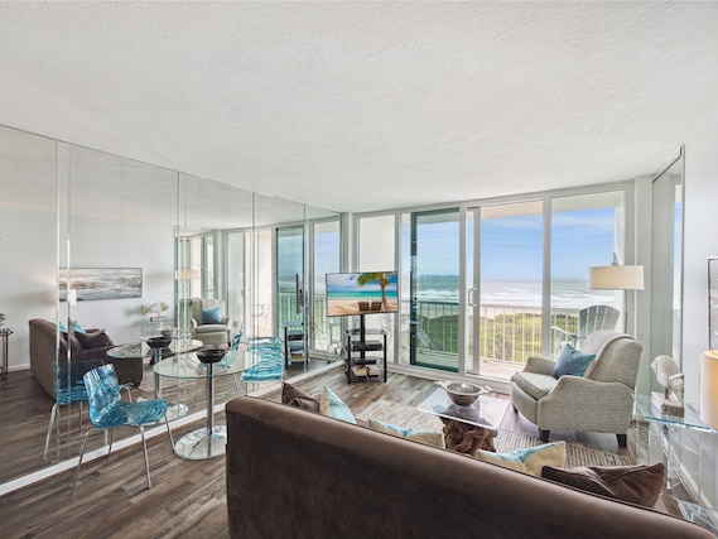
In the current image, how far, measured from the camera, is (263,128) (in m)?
2.11

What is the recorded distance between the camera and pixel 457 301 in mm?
4587

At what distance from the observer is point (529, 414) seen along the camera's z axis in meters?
3.09

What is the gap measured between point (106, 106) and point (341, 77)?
53.7 inches

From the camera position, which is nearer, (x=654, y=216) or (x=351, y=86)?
(x=351, y=86)

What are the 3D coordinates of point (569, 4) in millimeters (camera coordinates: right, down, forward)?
(732, -925, 1192)

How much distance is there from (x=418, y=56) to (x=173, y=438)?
10.9 ft

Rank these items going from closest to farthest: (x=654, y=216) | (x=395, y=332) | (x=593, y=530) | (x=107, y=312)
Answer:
(x=593, y=530) < (x=107, y=312) < (x=654, y=216) < (x=395, y=332)

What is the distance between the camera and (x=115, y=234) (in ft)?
8.63

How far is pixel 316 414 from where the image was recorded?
148 centimetres

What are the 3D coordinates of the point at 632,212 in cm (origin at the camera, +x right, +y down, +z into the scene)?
(285, -59, 361)

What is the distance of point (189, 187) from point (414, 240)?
307cm

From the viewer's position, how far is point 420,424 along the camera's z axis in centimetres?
326

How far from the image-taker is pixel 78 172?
2.37 m

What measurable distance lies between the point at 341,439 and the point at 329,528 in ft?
1.18

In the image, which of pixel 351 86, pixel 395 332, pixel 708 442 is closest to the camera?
pixel 351 86

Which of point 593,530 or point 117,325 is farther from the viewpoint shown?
point 117,325

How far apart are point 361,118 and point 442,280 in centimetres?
314

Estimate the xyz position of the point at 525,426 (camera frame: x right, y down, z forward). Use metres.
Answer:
(1.61, 1.53, 3.31)

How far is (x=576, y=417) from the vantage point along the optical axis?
2917 mm

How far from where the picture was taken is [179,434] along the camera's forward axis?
2880 millimetres

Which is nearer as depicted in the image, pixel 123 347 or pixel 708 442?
pixel 708 442

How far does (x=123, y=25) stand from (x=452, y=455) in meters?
2.00
